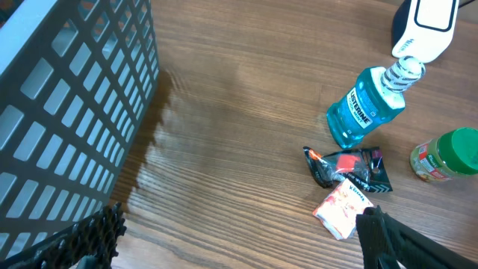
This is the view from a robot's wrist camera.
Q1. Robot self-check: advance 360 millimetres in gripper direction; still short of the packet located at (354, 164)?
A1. nope

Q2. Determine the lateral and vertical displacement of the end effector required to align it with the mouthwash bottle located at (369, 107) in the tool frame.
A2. right by 173 millimetres / down by 35 millimetres

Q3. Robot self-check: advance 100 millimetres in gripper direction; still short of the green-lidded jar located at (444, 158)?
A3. yep

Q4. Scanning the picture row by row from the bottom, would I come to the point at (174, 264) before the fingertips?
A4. yep

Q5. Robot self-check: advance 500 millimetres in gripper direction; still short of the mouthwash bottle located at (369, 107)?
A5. nope

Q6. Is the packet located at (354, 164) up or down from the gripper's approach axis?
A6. down

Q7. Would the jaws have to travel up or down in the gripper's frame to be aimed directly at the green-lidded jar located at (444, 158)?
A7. down

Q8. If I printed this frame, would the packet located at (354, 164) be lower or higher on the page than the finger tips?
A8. higher

